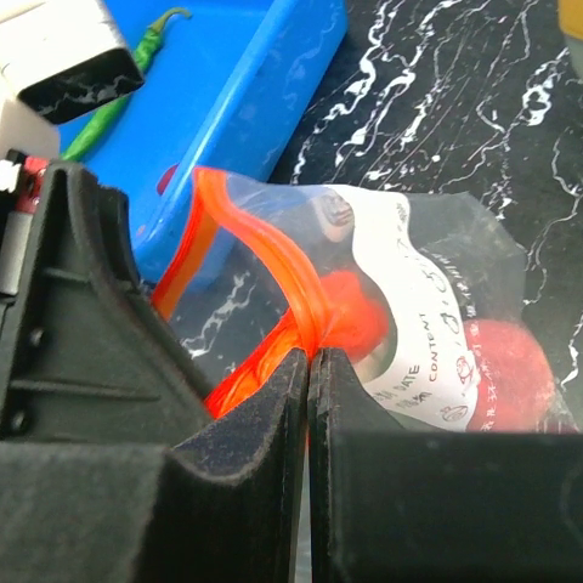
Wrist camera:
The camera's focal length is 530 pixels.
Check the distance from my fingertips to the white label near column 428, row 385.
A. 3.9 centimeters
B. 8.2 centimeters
A. 3.9 centimeters
